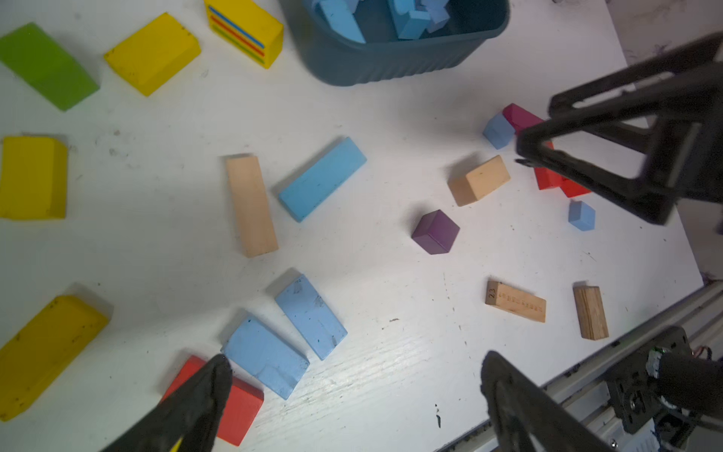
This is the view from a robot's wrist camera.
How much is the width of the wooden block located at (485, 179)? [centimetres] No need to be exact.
3 cm
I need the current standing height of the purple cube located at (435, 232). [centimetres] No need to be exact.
3 cm
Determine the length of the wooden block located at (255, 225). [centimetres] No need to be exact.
8 cm
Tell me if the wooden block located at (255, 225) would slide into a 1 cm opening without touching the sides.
No
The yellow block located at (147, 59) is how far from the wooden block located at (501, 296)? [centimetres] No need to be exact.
38 cm
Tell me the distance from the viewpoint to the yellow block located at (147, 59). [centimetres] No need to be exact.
19 cm
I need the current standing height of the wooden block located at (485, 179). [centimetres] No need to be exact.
3 cm
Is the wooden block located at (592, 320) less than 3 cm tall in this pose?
Yes
